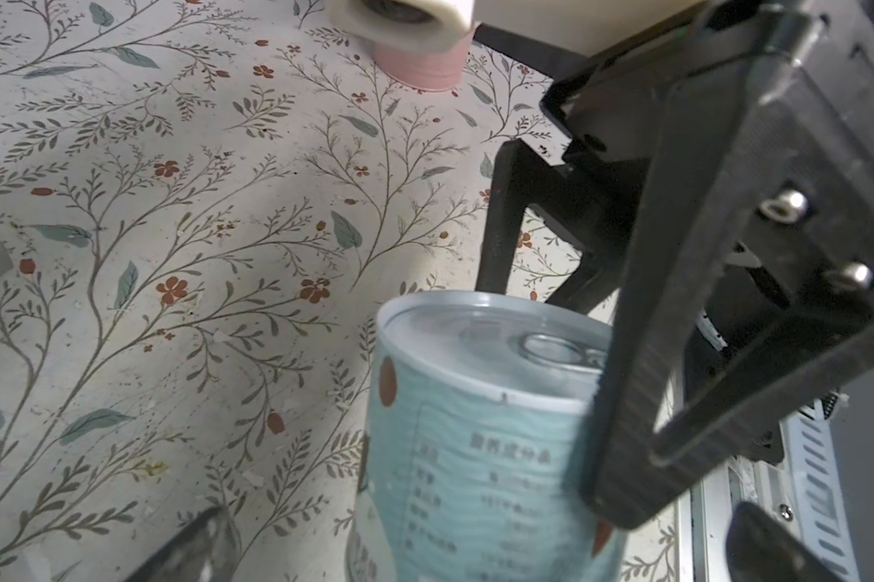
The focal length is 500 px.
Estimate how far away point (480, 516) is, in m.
0.100
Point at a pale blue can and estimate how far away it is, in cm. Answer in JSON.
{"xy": [479, 560], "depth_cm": 10.1}
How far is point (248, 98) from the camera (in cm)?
39.1
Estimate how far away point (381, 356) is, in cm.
11.6
